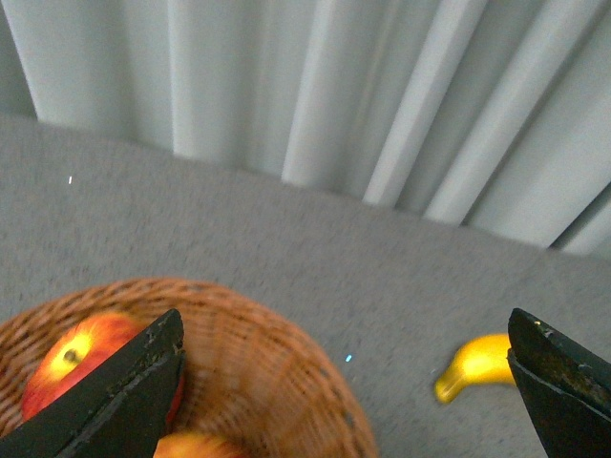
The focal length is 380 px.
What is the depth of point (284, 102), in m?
0.41
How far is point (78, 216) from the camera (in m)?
0.35
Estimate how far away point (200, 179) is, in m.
0.43
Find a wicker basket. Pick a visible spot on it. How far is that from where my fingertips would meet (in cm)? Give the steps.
Where the fingertips would meet: at (338, 314), depth ≈ 10.2 cm
Wicker basket: at (263, 386), depth ≈ 24.2 cm
Ahead = object depth - fingertip depth = 24.2 - 10.2 = 14.0 cm
Right of the fingertips ≈ -3.5 cm
Down from the fingertips ≈ 7.6 cm
Distance = √(ahead² + right² + down²) = √(14.0² + (-3.5)² + 7.6²) = 16.3 cm
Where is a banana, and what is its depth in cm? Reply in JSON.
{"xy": [475, 372], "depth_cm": 29.6}
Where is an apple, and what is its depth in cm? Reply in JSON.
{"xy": [90, 343], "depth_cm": 19.1}
